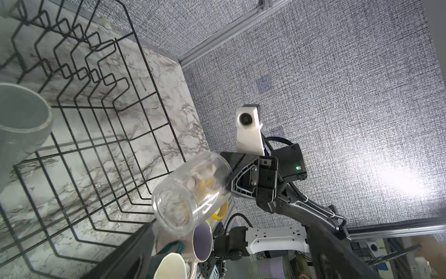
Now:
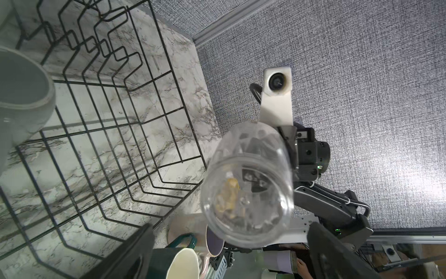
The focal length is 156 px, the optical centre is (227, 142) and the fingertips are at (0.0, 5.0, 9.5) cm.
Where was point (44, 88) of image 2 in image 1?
[45, 114]
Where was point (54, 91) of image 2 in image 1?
[52, 116]
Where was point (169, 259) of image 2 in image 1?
[156, 264]
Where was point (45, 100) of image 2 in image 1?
[45, 124]
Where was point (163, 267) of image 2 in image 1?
[151, 271]
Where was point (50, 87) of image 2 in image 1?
[50, 113]
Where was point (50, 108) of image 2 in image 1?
[48, 130]
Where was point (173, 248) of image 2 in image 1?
[161, 255]
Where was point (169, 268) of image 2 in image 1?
[156, 272]
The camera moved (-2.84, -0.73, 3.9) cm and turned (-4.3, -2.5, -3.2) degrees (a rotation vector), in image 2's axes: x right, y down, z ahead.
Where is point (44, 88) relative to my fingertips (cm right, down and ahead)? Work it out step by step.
Same point in image 1: (45, 114)
Lens distortion: small
Corrected for the turn = (45, 114) rotated by (4.3, 2.5, 3.2) degrees = (59, 94)
Disparity in x = 59 - 44 = 15 px
Pixels from centre = 59 - 227 = -168 px
Depth = (focal length × move right - pixels from centre × move ahead) / disparity = (156 × (-2.84) - (-168) × 3.9) / 15 = (-443.04 - (-655.2)) / 15 = 212.16 / 15 = 14.1 cm
Right of the camera ≈ -16.7 cm
Down from the camera ≈ -4.5 cm
Offset = (right, down, depth) - fingertips = (-16.7, -4.5, 14.1) - (0.0, 5.0, 9.5) = (-16.7, -9.5, 4.6) cm
Between the fingers? no
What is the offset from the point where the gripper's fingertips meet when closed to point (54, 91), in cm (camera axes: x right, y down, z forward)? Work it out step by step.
Same point in image 1: (52, 116)
Lens distortion: small
Corrected for the turn = (52, 116) rotated by (4.3, 2.5, 3.2) degrees = (66, 96)
Disparity in x = 66 - 54 = 12 px
Pixels from centre = 66 - 227 = -161 px
Depth = (focal length × move right - pixels from centre × move ahead) / disparity = (156 × (-2.84) - (-161) × 3.9) / 12 = (-443.04 - (-627.9)) / 12 = 184.86 / 12 = 15.4 cm
Right of the camera ≈ -17.2 cm
Down from the camera ≈ -4.7 cm
Offset = (right, down, depth) - fingertips = (-17.2, -4.7, 15.4) - (0.0, 5.0, 9.5) = (-17.2, -9.7, 5.9) cm
Between the fingers? no
